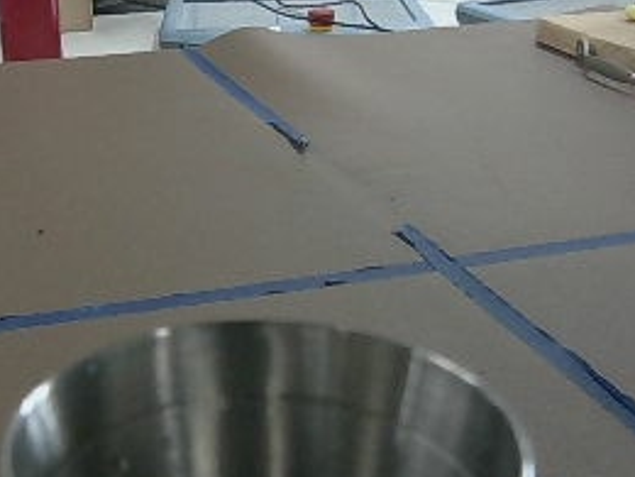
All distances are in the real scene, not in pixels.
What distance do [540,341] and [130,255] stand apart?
0.16 meters

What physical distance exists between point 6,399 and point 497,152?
0.31m

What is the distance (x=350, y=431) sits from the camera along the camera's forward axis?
0.12 meters

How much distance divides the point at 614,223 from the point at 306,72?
11.29 inches

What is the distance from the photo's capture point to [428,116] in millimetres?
632

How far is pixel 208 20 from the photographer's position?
126.2 cm

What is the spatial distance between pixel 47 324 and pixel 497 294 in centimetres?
16.1

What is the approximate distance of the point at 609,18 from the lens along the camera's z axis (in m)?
0.79

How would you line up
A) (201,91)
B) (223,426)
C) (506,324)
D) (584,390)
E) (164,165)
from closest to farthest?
(223,426) → (584,390) → (506,324) → (164,165) → (201,91)

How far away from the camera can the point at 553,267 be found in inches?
17.34

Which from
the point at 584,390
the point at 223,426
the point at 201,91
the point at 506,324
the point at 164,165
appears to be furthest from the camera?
the point at 201,91

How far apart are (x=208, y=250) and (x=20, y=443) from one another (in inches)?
13.62

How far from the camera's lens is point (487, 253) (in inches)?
17.91

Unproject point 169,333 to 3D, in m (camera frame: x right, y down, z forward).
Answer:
(-0.016, 0.010, 0.121)

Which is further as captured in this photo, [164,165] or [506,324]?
[164,165]

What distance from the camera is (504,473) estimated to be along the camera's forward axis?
0.11 m

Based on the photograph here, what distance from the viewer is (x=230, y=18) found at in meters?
1.27

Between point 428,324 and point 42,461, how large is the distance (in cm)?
29.2

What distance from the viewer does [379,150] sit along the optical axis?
575 millimetres

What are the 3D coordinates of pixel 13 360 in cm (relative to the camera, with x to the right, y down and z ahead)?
(-9.9, 4.0, 36.4)

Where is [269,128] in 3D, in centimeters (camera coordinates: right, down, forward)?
(-2.6, -5.9, 61.2)

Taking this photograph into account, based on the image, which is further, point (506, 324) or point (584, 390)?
point (506, 324)
